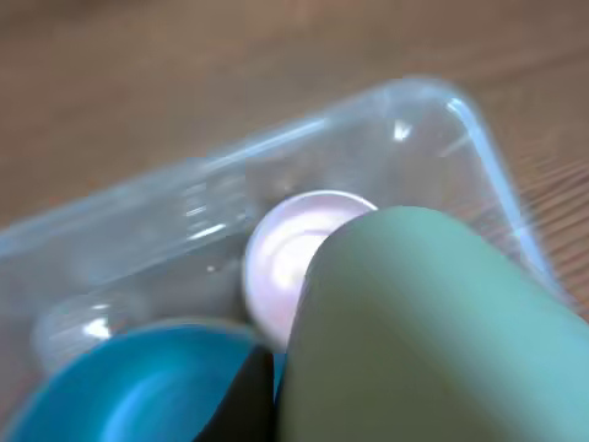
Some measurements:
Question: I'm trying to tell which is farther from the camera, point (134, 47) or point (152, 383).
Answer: point (134, 47)

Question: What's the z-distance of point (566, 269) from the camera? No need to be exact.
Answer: 289 mm

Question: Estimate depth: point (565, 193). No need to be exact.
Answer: 298 mm

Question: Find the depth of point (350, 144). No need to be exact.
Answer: 299 mm

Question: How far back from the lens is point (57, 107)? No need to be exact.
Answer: 293 mm

